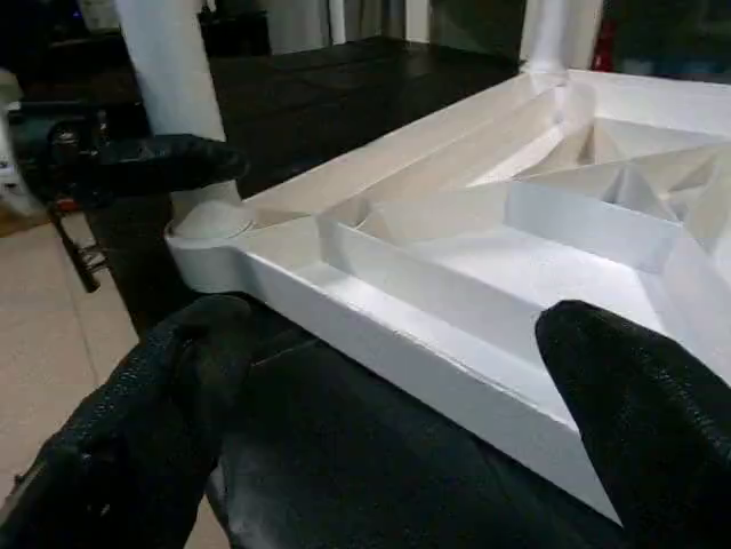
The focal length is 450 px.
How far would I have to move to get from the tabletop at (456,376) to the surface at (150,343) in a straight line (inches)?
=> That's roughly 5.1 inches.
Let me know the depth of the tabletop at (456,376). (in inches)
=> Around 7.0 inches.
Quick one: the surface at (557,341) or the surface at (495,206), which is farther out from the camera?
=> The surface at (495,206) is the more distant one.
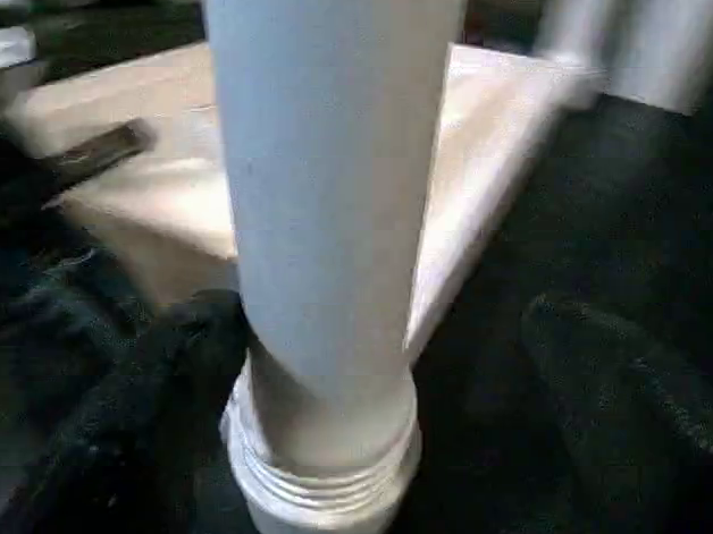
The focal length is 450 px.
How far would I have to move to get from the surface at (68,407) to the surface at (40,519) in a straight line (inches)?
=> That's roughly 6.2 inches.
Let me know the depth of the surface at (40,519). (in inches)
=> Around 2.0 inches.
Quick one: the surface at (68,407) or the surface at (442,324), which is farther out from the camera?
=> The surface at (442,324) is the more distant one.
